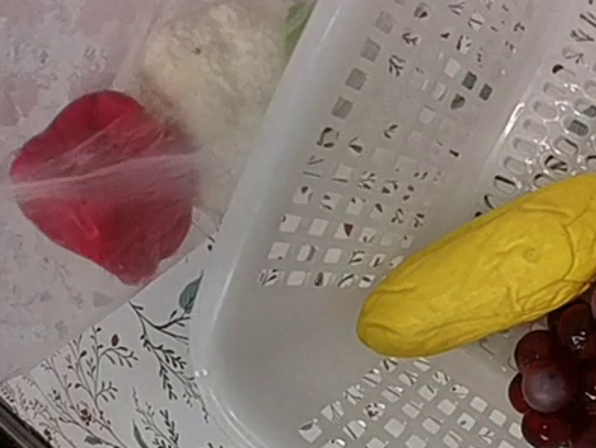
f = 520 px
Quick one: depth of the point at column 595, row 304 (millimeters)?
151 mm

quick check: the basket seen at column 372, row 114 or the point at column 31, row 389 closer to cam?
the basket seen at column 372, row 114

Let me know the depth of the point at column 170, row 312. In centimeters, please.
33.5 cm

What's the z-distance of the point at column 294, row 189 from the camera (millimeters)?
163 mm

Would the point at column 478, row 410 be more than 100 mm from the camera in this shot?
yep

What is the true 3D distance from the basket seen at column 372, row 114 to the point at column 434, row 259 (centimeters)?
5.9 cm

